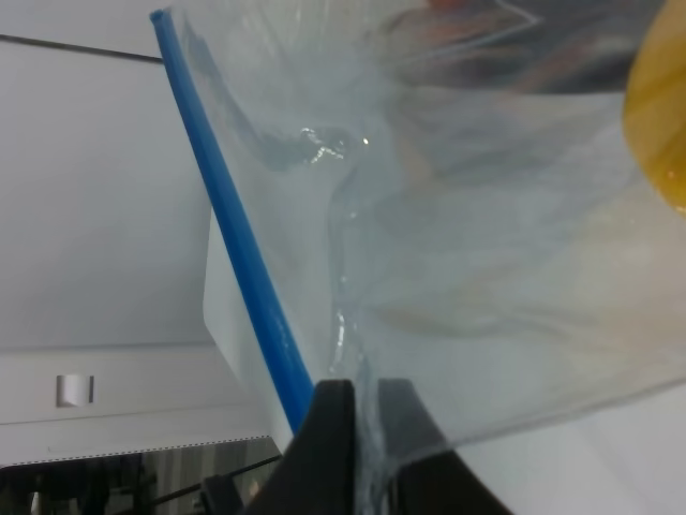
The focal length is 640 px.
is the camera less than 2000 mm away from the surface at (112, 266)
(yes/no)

Yes

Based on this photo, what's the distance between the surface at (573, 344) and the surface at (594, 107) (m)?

Straight line: 0.110 m.

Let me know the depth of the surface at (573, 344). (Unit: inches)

Roughly 11.4 in from the viewpoint.

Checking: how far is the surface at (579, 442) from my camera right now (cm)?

Somewhere near 31.0 cm.

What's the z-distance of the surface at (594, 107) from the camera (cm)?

It's about 30.1 cm away.

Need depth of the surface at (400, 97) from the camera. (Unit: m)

Roughly 0.375 m from the viewpoint.

